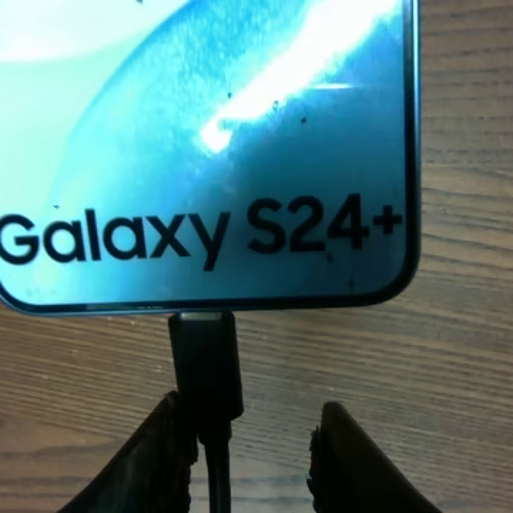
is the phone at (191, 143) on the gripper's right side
nope
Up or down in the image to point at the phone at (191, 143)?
up
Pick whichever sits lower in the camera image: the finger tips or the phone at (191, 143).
the finger tips
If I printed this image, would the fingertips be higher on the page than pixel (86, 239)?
nope
